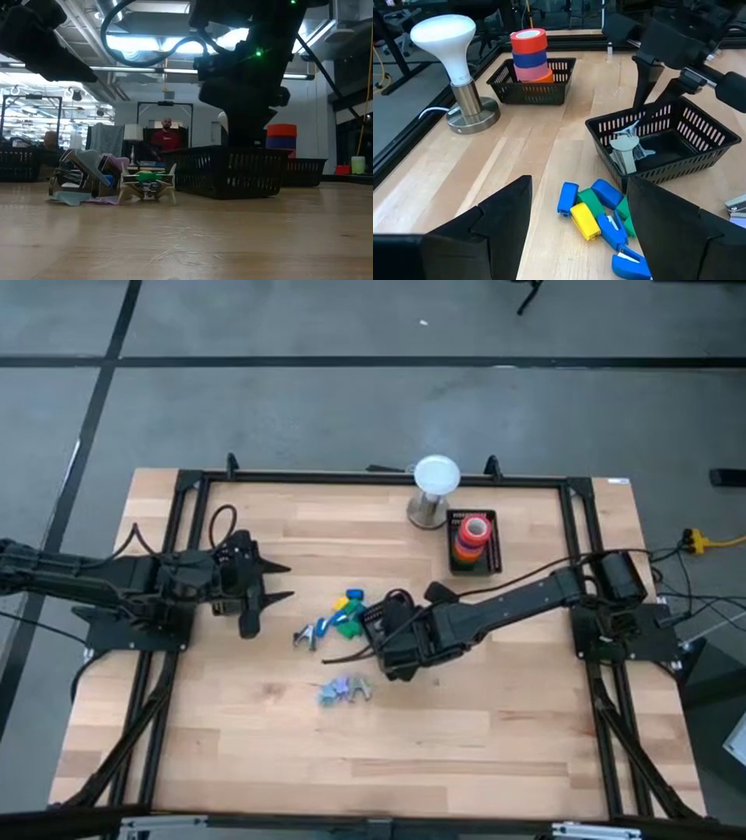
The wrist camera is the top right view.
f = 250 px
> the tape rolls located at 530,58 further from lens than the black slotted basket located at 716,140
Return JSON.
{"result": true}
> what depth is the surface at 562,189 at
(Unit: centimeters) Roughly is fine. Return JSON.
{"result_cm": 31}
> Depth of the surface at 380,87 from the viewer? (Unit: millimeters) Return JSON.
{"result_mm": 2904}
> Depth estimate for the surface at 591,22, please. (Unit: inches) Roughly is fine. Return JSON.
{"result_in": 136}
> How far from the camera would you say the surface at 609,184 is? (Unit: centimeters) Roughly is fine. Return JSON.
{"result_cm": 31}
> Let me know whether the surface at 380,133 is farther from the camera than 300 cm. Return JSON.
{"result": false}
